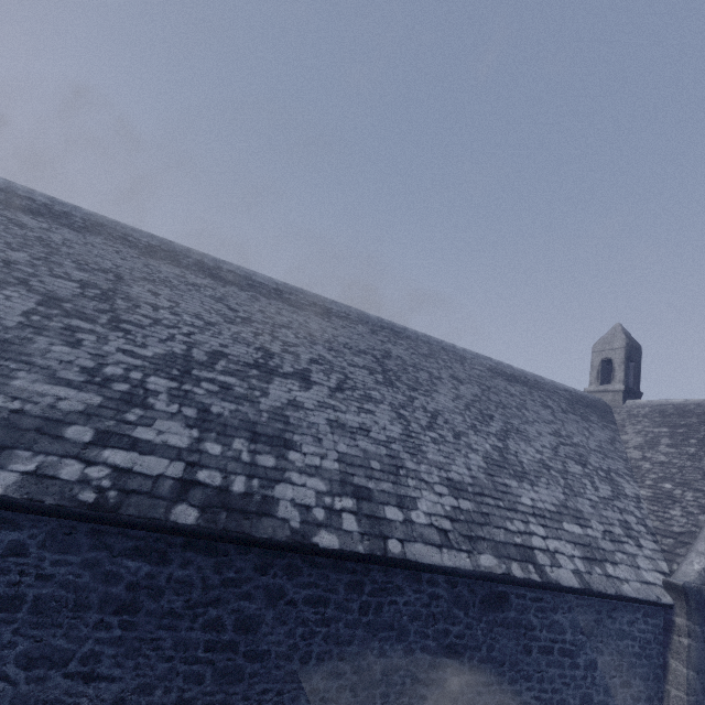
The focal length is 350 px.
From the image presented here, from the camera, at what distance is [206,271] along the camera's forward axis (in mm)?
11211

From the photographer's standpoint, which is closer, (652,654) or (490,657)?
(490,657)

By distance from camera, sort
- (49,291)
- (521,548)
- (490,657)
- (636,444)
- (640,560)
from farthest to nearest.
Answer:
(636,444) → (640,560) → (49,291) → (521,548) → (490,657)

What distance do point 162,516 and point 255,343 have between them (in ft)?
15.9

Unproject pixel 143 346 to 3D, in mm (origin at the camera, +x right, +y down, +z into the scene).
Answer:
(-4187, -122, 7070)

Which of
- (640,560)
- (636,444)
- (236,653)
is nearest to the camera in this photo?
(236,653)

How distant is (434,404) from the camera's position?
32.2 feet

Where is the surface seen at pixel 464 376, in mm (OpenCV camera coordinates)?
(3947, 836, 12445)

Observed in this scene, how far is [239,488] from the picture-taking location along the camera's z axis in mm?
5355

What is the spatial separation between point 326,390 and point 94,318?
16.5 feet

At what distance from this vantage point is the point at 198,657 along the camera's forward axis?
4.61 meters

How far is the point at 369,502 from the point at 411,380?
4.94 meters

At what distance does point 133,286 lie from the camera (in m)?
8.78

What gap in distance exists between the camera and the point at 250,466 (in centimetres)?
574

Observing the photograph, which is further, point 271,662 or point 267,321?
point 267,321

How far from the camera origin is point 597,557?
7.48 metres

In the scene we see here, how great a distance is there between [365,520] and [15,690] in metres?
4.53

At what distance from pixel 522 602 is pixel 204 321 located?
29.2ft

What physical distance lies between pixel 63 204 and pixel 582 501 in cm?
1661

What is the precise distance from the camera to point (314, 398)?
7.88 meters

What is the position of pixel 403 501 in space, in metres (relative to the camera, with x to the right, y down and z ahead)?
(0.94, 2.75, 6.50)

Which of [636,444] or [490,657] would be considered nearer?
[490,657]

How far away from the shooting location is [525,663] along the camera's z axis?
619 cm
